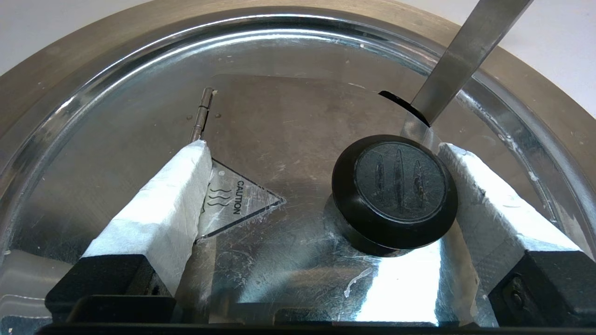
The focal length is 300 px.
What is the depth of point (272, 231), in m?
0.122
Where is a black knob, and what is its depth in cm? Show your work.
Location: (392, 180)
Edges: (375, 135), (413, 248)
Apparent size = sqrt((413 - 375)^2 + (248 - 135)^2) = 119 px
Real size: about 4.3 cm
Depth = focal length * real size / apparent size = 300 * 4.3 / 119 = 10.8 cm
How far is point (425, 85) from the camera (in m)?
0.147
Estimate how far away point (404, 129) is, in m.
0.152
